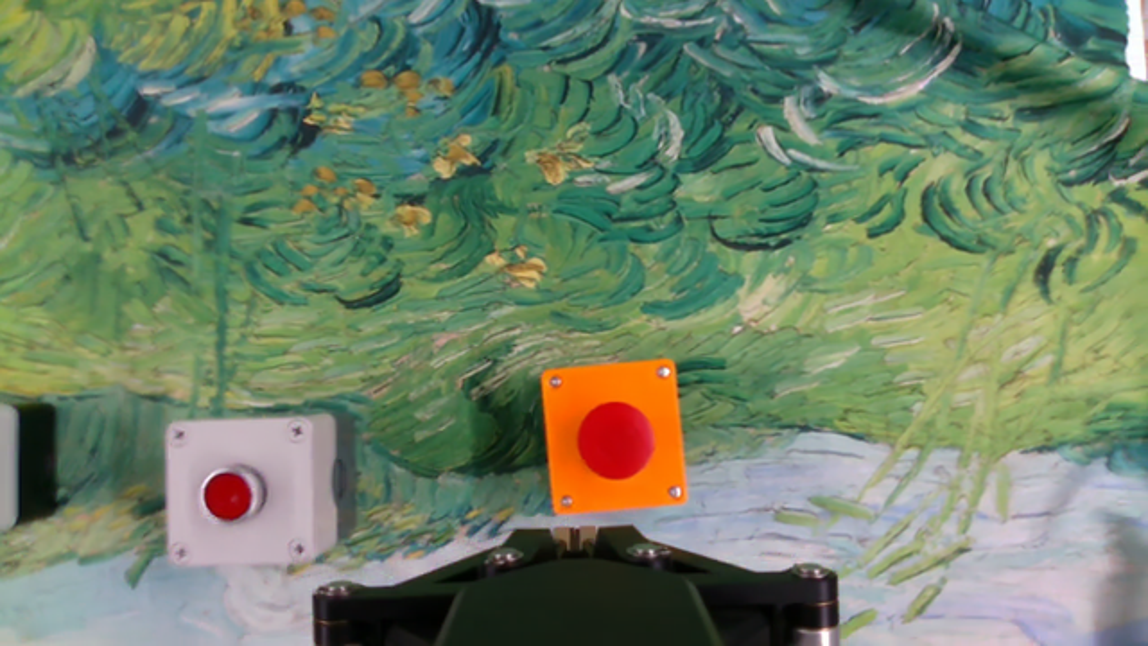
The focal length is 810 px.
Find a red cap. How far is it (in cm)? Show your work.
Location: (616, 433)
Endpoints: (616, 402), (616, 478)
Span in pixels = 478 − 402 = 76 px
Actual span ≈ 3.8 cm
Depth = focal length × actual span / span in pixels = 810 × 3.8 / 76 = 40.5 cm
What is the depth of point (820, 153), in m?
0.506
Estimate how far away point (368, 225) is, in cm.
50.3
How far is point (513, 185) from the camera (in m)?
0.505
